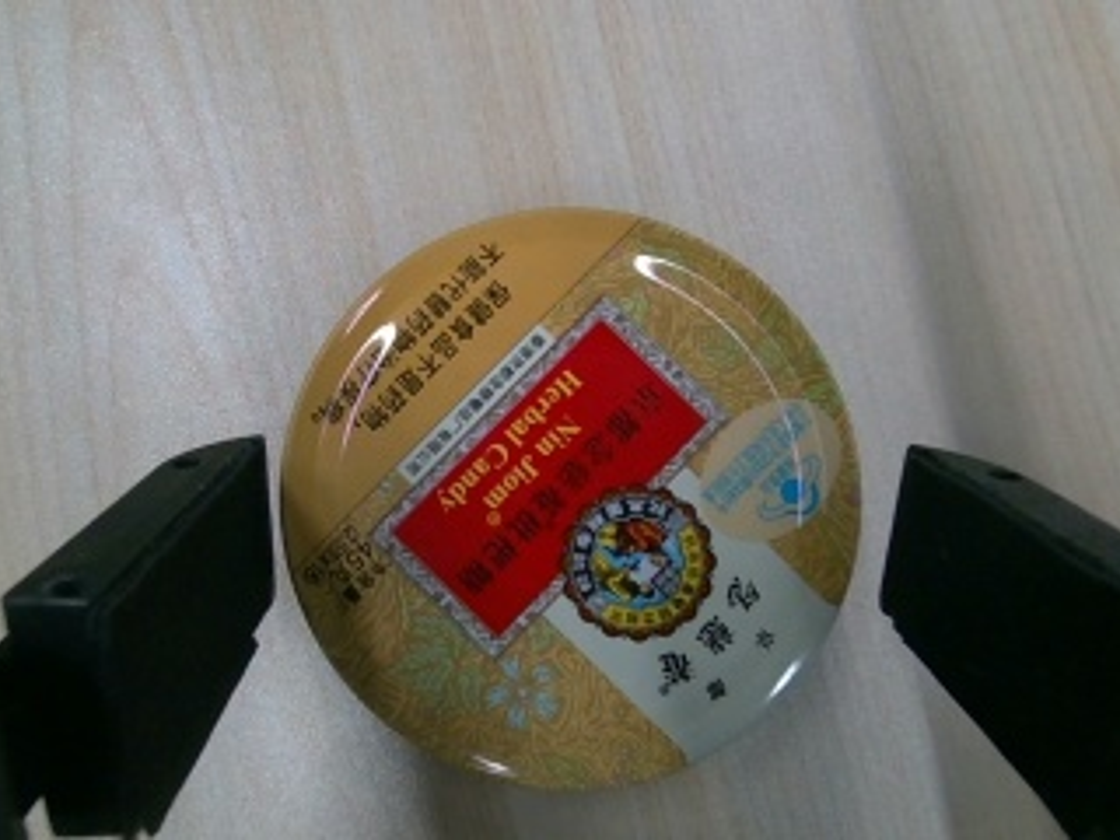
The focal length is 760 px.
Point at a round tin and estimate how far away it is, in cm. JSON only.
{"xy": [572, 463], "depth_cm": 9.2}
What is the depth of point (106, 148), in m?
0.118
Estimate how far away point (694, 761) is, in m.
0.091
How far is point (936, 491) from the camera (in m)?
0.084
